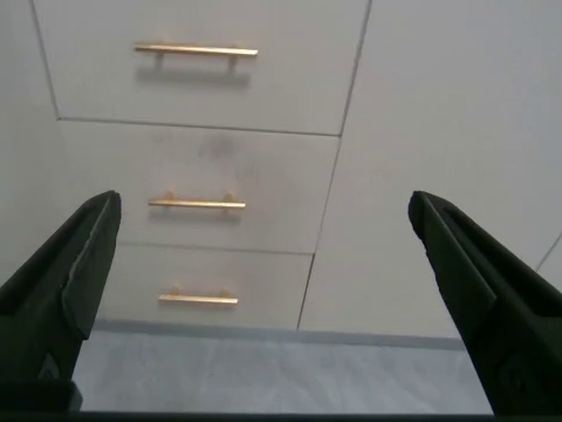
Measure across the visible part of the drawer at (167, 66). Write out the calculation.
Physical size ≈ 38.1 cm
Edges: (49, 66), (353, 66)
Size in the image = 353 - 49 = 304 px
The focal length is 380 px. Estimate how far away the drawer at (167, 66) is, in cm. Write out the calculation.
Distance from the camera = focal length · physical size / size in the image = 380 · 38.1 / 304 = 47.6 cm
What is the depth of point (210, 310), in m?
0.739
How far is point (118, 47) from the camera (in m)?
0.468
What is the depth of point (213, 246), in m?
0.644
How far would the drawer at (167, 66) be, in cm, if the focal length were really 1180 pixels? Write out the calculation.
Distance from the camera = focal length · physical size / size in the image = 1180 · 38.1 / 304 = 147.9 cm
